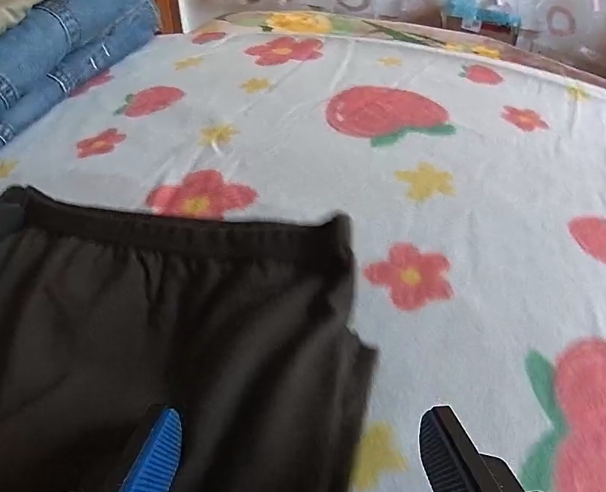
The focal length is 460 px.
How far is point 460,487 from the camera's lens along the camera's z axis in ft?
0.267

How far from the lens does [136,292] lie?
0.180 m

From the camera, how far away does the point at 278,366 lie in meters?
0.151

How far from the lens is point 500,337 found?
0.167m

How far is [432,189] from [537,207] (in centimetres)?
5.7

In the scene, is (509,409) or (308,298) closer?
(509,409)

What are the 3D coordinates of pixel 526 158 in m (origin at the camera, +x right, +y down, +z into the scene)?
(0.133, -0.055, 0.258)

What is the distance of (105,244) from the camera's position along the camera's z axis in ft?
0.657

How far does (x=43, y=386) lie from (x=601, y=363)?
214mm

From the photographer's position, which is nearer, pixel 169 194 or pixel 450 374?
pixel 450 374

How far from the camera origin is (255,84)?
335 millimetres

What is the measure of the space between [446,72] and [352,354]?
277 millimetres

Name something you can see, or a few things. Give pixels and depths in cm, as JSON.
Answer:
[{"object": "folded black pants", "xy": [127, 356], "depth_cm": 15.9}]

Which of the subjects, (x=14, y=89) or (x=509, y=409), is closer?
(x=509, y=409)

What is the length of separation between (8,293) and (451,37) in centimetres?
152.9

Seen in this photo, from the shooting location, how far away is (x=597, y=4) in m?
1.548

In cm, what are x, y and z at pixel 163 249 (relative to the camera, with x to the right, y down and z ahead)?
(-5.9, 0.1, 19.4)

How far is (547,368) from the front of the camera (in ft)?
0.512
